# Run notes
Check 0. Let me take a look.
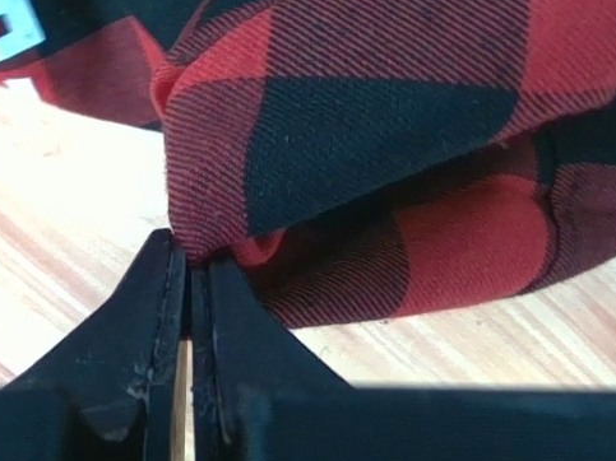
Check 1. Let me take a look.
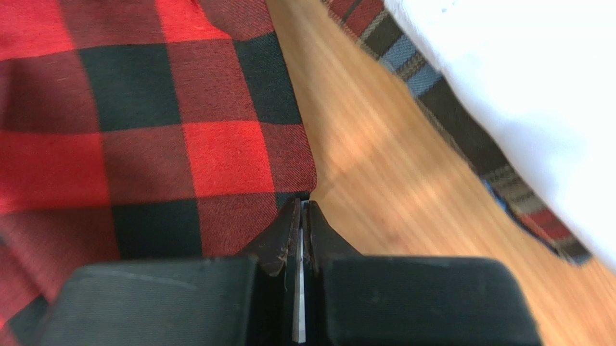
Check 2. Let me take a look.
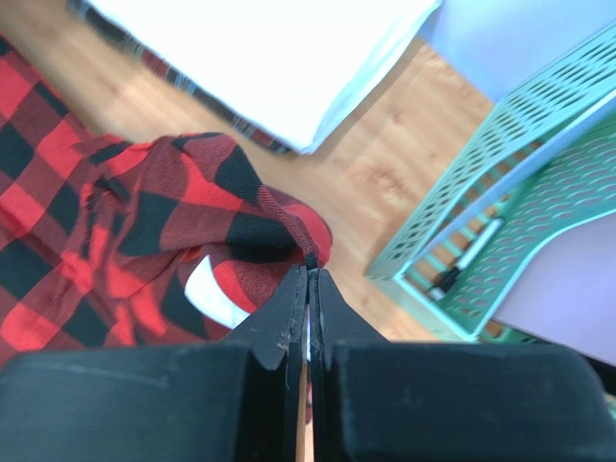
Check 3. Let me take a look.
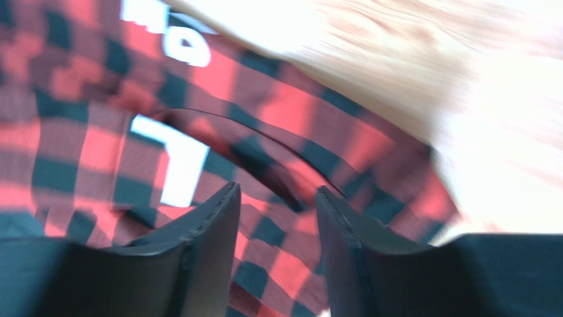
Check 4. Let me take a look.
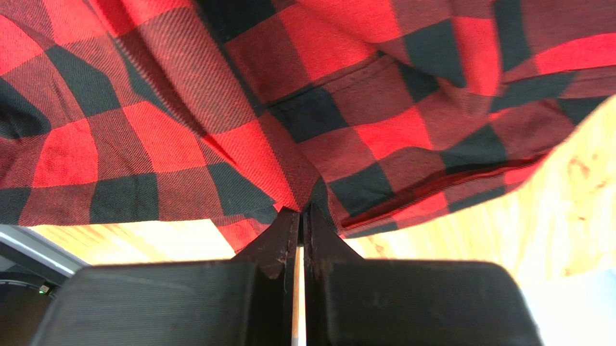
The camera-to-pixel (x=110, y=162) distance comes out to 8.6 inches.
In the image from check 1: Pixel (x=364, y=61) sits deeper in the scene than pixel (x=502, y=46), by 2.0 inches.
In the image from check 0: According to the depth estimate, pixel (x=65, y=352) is 3.5 inches from the camera.
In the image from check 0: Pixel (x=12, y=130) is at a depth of 11.9 inches.
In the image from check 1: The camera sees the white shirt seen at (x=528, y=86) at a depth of 3.6 inches.
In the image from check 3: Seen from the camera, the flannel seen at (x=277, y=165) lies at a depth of 10.5 inches.
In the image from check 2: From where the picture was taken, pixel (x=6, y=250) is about 14.3 inches away.
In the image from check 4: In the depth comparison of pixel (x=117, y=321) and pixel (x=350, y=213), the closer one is pixel (x=117, y=321).
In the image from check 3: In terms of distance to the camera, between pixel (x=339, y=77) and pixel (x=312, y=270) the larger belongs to pixel (x=312, y=270).
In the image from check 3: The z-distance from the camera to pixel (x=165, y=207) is 13.0 inches.
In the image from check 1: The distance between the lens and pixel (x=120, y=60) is 5.5 inches.
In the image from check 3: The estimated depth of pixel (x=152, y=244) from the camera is 2.8 inches.
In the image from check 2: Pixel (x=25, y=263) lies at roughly 14.4 inches from the camera.
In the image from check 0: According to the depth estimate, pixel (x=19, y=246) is 12.8 inches from the camera.
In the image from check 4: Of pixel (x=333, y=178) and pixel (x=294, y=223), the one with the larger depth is pixel (x=333, y=178).
